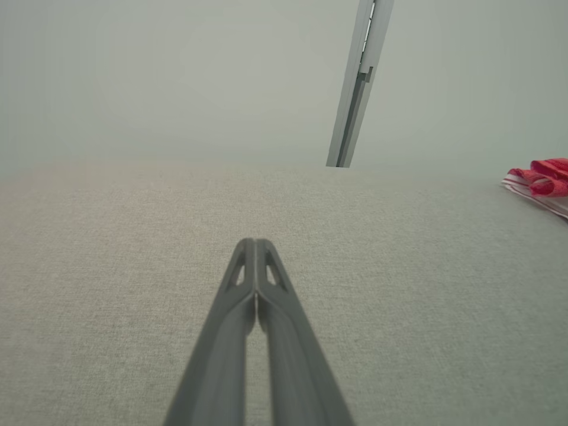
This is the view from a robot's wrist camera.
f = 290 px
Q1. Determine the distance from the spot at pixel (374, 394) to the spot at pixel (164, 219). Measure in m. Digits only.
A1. 0.242

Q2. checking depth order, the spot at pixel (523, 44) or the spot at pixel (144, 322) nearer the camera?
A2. spot at pixel (144, 322)

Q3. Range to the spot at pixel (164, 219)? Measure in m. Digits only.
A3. 0.296

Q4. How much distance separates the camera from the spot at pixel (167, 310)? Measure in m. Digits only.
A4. 0.203

